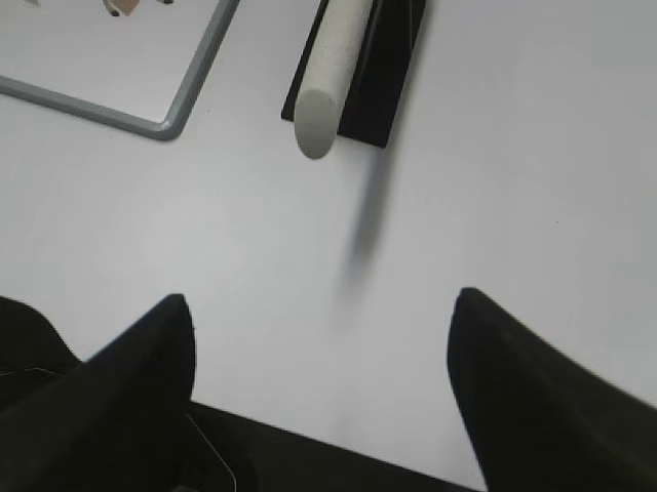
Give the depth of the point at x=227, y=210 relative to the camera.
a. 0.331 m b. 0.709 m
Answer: a.
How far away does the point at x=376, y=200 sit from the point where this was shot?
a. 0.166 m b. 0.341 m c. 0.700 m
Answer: b.
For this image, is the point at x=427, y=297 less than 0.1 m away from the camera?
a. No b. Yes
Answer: a.
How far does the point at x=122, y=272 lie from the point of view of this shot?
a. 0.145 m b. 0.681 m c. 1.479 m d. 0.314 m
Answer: d.
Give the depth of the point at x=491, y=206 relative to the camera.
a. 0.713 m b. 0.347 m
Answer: b.
